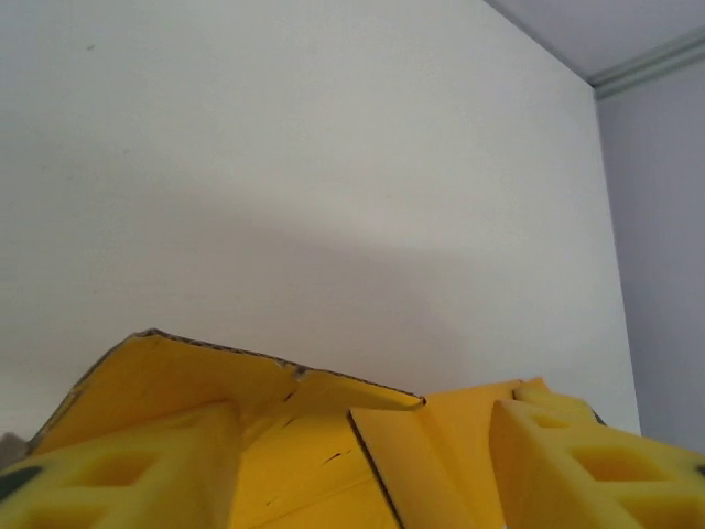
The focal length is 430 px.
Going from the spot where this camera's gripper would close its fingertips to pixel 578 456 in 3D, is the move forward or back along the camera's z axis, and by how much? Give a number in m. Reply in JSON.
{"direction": "back", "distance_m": 0.024}

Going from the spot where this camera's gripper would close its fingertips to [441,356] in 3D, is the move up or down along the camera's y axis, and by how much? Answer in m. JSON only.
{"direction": "down", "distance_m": 0.038}

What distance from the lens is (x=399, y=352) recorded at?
0.31 meters

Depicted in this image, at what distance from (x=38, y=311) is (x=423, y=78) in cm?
33.2

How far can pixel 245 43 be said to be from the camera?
25.5 cm

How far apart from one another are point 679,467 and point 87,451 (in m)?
0.09

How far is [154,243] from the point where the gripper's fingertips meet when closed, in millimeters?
153

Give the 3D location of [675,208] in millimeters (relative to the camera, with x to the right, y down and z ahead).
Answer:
(475, -81, 621)

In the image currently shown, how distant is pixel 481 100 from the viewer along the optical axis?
1.439 ft

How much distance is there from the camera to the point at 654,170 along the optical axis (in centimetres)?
64.3

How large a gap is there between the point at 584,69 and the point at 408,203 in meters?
0.52

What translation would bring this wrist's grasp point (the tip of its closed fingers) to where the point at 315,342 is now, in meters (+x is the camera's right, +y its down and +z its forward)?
(-0.022, 0.012, 0.167)

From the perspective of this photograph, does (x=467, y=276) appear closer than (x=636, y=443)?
No

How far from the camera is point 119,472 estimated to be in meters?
0.07

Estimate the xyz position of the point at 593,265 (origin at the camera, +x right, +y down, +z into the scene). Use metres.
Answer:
(0.334, 0.001, 0.587)

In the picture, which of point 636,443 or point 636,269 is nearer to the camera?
point 636,443

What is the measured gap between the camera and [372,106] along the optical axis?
32.5 centimetres

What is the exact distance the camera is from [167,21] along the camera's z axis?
0.735ft

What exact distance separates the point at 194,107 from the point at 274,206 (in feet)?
0.22

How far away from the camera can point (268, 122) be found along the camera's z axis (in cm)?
25.8

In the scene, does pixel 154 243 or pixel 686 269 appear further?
pixel 686 269

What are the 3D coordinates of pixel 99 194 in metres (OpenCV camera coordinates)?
(-0.112, -0.031, 0.192)

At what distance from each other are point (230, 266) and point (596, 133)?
0.67 m

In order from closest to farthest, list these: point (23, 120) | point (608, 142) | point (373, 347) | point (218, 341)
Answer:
point (23, 120), point (218, 341), point (373, 347), point (608, 142)

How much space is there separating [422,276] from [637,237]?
0.50 m

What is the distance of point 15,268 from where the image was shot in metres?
0.17

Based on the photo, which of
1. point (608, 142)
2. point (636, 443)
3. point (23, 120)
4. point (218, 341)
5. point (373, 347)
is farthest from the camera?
point (608, 142)
